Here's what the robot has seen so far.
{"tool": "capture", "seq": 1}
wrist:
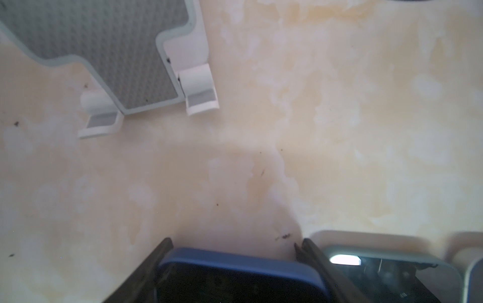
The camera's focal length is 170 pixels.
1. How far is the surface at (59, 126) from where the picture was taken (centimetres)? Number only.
9.8
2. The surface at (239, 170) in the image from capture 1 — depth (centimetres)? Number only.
9.6
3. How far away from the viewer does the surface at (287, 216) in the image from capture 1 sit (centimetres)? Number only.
9.5
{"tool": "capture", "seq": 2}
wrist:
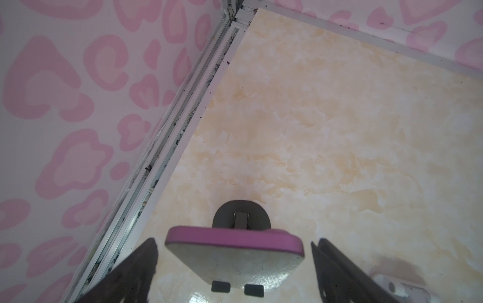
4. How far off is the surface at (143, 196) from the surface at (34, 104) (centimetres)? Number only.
17.4
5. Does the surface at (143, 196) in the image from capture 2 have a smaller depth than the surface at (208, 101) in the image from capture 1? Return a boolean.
false
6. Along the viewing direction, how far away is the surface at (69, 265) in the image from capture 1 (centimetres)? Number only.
9.9
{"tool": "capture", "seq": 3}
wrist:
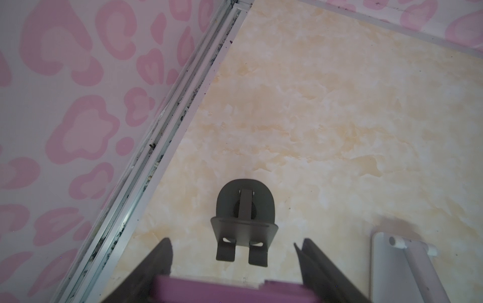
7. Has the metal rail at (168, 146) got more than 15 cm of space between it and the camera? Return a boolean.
true
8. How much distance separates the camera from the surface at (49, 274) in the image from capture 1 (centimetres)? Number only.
9.9
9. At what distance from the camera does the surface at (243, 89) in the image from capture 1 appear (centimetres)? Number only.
9.5
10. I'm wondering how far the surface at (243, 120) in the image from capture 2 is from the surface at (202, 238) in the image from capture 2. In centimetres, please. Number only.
20.7
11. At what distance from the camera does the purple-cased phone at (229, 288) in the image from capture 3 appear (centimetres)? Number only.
6.2
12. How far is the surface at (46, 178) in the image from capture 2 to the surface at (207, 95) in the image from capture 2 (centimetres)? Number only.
22.9
